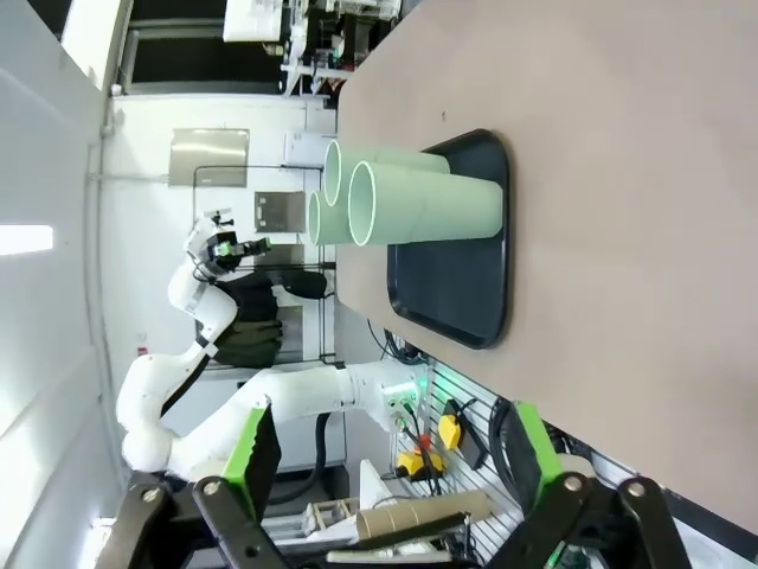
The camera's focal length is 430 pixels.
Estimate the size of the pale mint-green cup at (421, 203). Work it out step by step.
Real size ≈ 16.9 cm
Edge pixels: (348, 203), (501, 203)
Apparent size = 501 − 348 = 153 px
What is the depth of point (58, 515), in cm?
224.8
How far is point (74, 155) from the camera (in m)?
2.982
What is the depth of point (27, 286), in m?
2.292
